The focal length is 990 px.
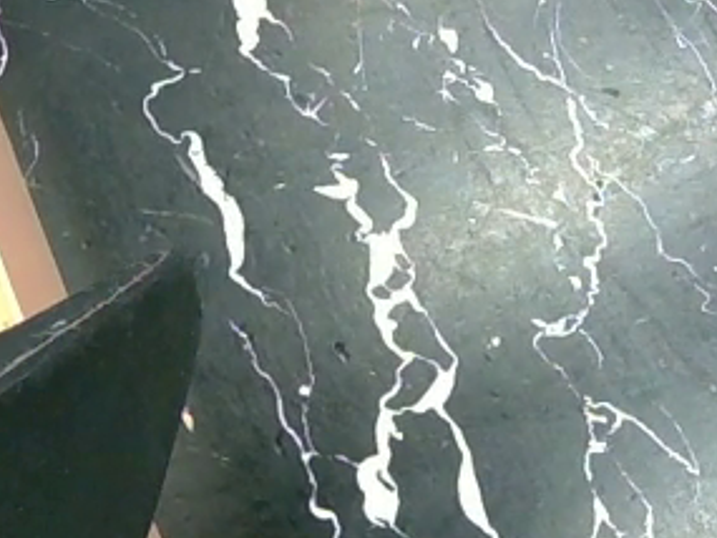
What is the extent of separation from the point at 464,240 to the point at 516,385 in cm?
4.9

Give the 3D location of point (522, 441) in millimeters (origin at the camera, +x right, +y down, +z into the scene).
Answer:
(51, 53, 309)

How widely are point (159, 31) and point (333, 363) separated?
0.410ft

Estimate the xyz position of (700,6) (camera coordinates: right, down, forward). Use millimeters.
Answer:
(116, -89, 317)

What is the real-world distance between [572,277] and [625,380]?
0.036 m

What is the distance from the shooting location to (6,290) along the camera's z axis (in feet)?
0.947

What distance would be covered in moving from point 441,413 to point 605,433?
0.168 feet

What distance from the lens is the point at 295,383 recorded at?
0.319 meters

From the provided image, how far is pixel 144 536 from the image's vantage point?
0.138m

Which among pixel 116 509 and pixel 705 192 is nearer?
pixel 116 509

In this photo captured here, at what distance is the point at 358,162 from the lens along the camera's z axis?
324 millimetres

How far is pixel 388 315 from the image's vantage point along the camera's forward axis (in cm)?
31.8

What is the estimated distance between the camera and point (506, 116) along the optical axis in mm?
320

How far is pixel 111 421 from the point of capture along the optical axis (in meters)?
0.124

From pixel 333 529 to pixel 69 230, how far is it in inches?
4.96

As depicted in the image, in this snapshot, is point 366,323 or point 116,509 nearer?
point 116,509

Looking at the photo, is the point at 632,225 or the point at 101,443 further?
the point at 632,225

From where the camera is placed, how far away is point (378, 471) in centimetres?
31.3

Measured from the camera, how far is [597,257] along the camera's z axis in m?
0.313

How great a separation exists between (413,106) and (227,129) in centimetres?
6.1

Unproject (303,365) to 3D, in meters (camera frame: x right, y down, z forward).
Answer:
(-0.016, 0.030, 0.319)
